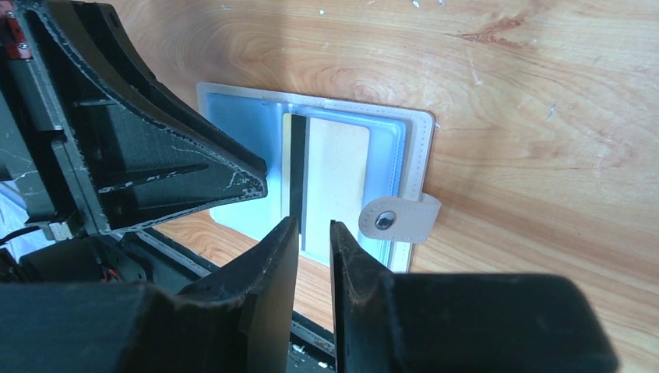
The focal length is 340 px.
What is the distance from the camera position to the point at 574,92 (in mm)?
130

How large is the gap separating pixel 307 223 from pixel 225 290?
5.54 inches

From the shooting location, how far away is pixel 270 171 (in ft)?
0.700

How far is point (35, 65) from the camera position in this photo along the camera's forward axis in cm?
12.6

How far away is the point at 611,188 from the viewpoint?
13.3cm

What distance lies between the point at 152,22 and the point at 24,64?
13.1 cm

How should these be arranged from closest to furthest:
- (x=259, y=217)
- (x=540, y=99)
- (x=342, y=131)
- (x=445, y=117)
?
(x=540, y=99) < (x=445, y=117) < (x=342, y=131) < (x=259, y=217)

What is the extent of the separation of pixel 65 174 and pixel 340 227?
0.125 meters

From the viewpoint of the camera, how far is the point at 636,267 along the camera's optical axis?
0.450ft

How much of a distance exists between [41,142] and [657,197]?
0.247 metres

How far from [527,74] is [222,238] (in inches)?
9.12

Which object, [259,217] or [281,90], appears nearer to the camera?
[281,90]

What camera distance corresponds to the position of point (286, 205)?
215 millimetres

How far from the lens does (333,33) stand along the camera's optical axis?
171 millimetres

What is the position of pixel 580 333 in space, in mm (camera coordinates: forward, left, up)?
(31, -23, -14)

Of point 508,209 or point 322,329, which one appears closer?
point 508,209

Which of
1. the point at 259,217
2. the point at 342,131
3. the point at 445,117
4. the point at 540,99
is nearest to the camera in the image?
the point at 540,99

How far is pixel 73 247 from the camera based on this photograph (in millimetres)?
355

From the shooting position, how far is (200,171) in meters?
0.173

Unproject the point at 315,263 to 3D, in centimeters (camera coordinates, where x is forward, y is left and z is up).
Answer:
(22.7, 1.0, -5.2)

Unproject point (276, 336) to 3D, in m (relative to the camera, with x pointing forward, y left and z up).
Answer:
(0.096, 0.015, -0.043)

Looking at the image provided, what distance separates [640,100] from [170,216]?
20.7 centimetres

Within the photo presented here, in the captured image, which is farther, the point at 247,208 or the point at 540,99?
the point at 247,208
